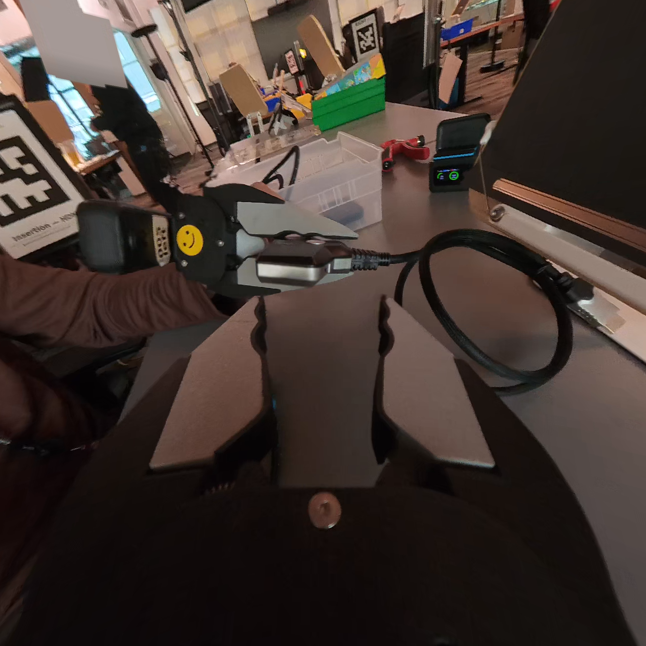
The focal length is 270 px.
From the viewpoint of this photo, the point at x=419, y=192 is 48 centimeters away.
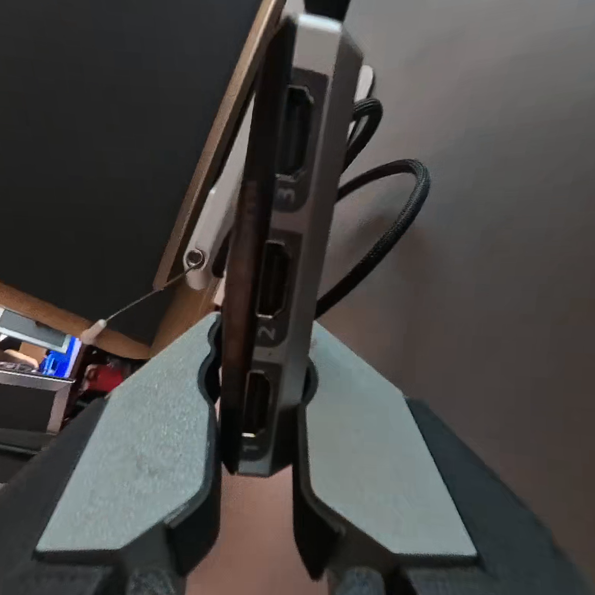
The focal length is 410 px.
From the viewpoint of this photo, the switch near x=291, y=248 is 8 centimeters away.
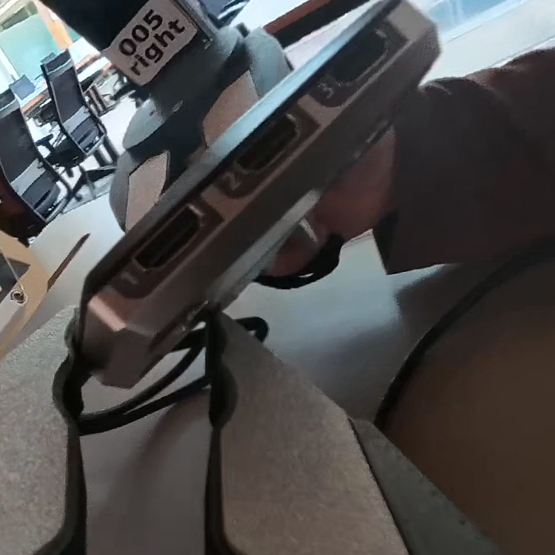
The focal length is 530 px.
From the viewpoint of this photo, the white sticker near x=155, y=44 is 27 centimeters away.
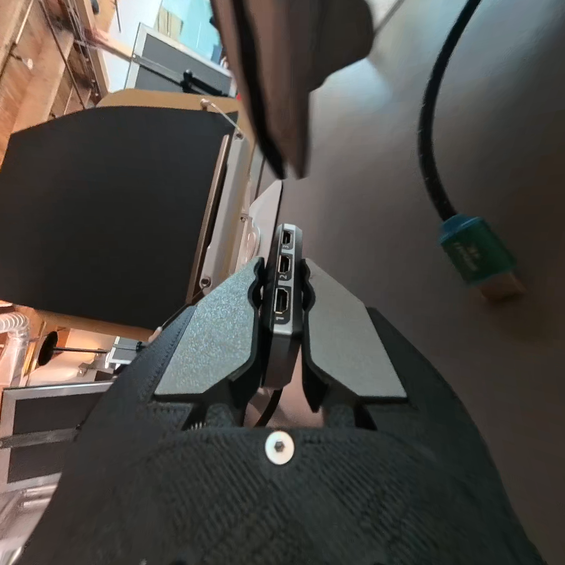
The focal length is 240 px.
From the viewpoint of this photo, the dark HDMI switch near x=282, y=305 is 10 centimeters away.
